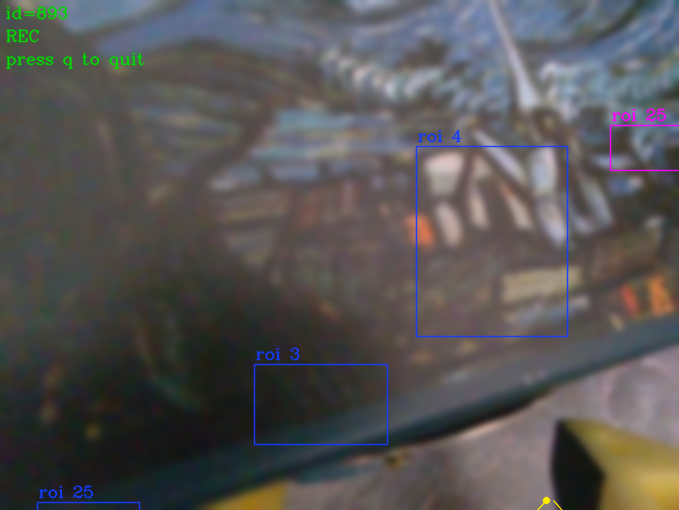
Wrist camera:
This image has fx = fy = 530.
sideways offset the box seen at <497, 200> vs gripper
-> 0.7 cm to the right
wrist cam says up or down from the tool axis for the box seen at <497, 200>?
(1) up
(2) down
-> 1
